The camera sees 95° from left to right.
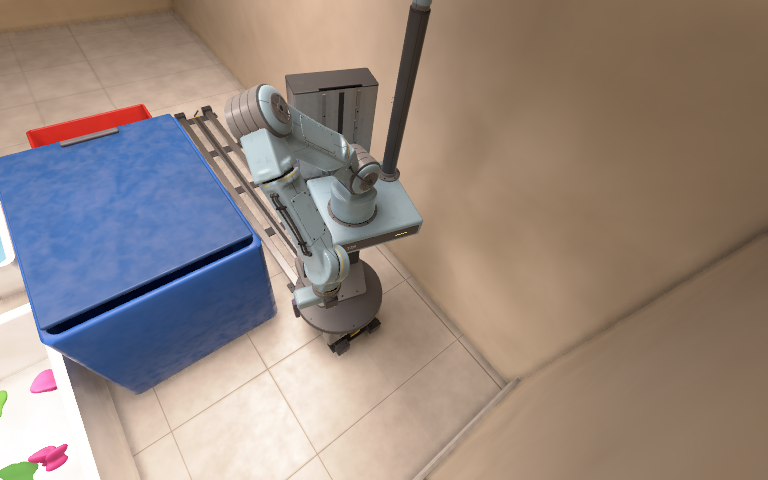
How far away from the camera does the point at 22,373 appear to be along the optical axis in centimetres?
155.7

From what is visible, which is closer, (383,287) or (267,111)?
(267,111)

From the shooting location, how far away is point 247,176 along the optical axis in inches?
96.80

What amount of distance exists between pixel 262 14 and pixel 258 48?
0.301 meters

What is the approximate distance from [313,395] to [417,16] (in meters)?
1.588

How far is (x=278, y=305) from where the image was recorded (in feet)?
6.340

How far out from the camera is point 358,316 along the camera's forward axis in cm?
169.1

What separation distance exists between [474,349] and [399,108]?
4.592 feet

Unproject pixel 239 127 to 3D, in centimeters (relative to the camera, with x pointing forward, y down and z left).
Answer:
(63.6, -20.2, 26.0)

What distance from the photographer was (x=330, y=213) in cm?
115.6

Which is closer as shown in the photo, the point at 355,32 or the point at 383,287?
the point at 355,32

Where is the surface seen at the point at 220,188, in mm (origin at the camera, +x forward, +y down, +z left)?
(1478, -215, 684)

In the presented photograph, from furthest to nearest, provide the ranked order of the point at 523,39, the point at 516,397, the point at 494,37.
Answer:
the point at 516,397
the point at 494,37
the point at 523,39

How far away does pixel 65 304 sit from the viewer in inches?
43.82

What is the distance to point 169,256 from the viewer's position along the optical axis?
49.62 inches

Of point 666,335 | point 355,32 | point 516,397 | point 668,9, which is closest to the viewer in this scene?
point 666,335

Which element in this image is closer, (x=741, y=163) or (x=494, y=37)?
(x=741, y=163)

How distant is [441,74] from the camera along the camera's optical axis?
1.299 meters

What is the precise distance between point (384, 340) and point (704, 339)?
148.4cm

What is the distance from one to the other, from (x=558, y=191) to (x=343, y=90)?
741mm

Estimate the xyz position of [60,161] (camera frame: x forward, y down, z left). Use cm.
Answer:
(144.5, -32.1, 132.3)

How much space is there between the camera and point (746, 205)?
78.7 centimetres

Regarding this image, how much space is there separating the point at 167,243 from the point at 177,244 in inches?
1.38
